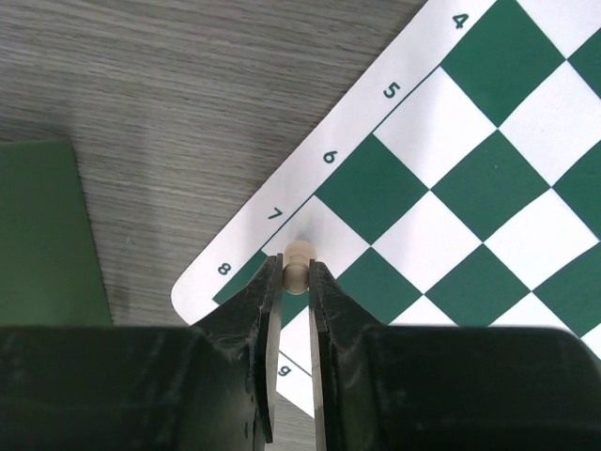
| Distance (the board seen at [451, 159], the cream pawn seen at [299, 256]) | 7.9 cm |
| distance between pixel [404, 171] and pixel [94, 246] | 14.8 cm |
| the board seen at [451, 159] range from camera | 16.0 cm |
